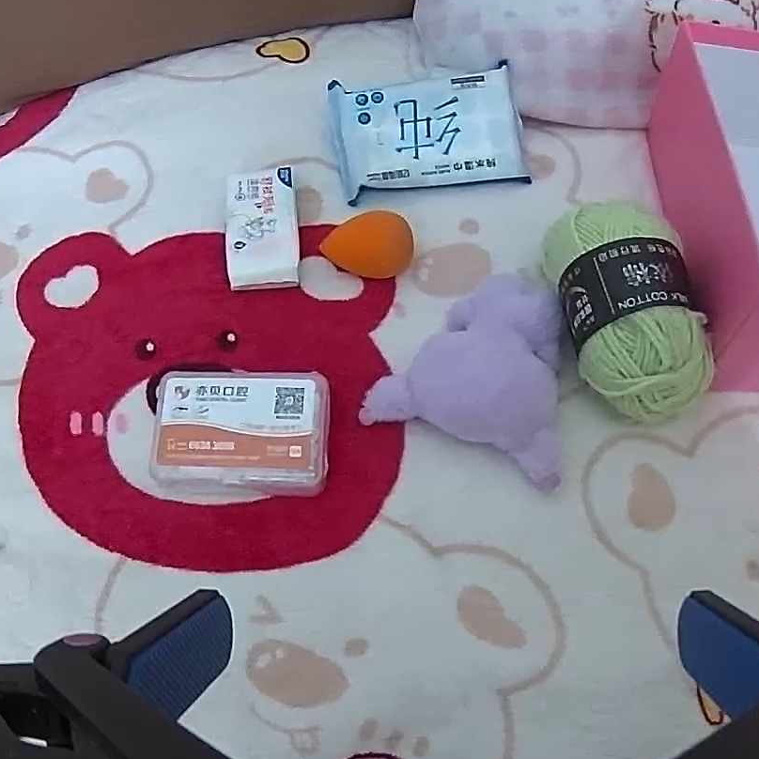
Taking the purple plush toy as reference, the green yarn ball appears on the right side in the photo.
The side of the image the orange sponge must move toward to reach the green yarn ball is the right.
Vertical direction in the photo, the purple plush toy to the orange sponge: up.
In image terms, the vertical direction the green yarn ball must move to reach the orange sponge is up.
